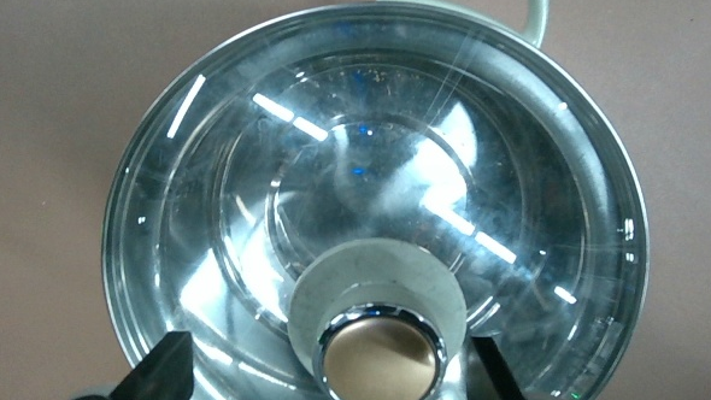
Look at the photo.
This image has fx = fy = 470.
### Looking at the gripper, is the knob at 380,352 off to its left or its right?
Right.

